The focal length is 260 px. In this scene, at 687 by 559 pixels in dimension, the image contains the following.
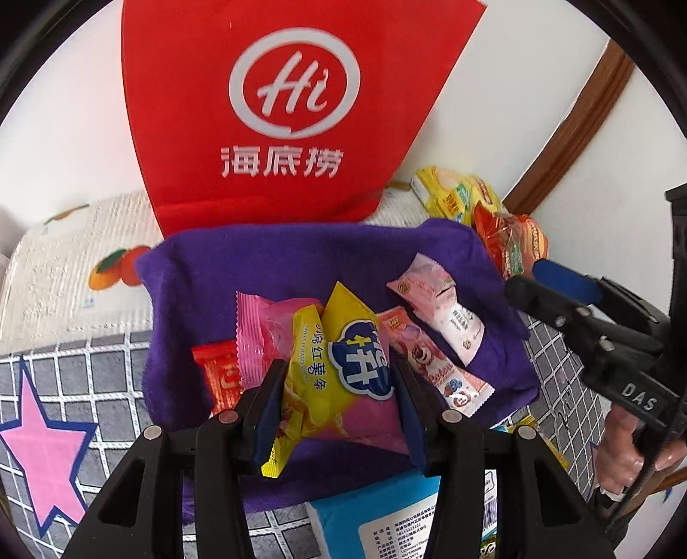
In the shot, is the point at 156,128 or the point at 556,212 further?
the point at 556,212

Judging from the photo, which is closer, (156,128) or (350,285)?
(156,128)

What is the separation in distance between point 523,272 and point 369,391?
0.333 meters

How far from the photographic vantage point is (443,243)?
0.927 feet

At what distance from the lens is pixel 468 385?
18.7 centimetres

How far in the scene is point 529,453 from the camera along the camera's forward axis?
0.053 meters

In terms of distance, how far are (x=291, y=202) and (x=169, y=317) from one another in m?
0.142

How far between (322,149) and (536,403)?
14.43 inches

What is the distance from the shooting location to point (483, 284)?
27.3 centimetres

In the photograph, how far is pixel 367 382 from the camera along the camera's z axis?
0.096 m

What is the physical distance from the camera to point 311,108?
0.469 ft

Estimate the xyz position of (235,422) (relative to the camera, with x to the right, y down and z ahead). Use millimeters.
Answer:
(-33, 39, 72)

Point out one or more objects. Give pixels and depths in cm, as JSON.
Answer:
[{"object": "purple fleece cloth", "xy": [279, 267], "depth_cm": 22.3}]

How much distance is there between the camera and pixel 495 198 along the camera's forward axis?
1.202 feet

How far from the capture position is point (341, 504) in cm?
11.3

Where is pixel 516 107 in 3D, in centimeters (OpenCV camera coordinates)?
(30.4, -32.8, 28.4)

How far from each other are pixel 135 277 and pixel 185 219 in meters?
0.074

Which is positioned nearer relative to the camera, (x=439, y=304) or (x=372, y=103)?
(x=372, y=103)
